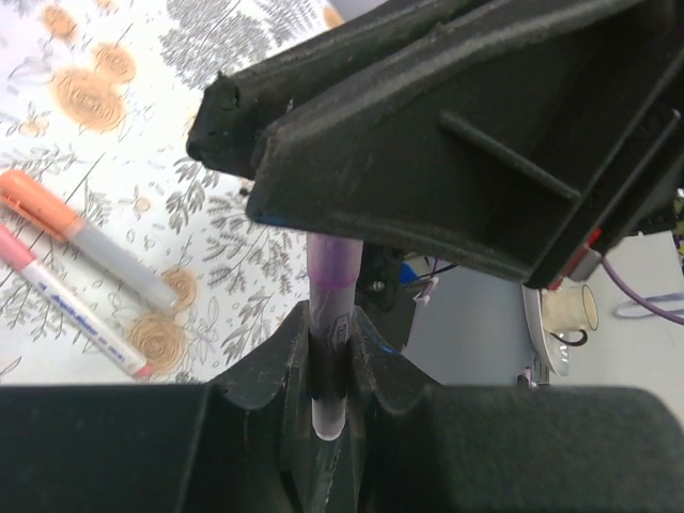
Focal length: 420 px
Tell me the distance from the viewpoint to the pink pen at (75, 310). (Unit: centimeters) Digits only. 24
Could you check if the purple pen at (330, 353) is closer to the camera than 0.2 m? yes
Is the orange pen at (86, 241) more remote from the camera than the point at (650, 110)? yes
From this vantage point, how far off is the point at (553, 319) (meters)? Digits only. 0.80
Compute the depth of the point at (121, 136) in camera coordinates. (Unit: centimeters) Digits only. 29
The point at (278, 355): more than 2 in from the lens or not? yes
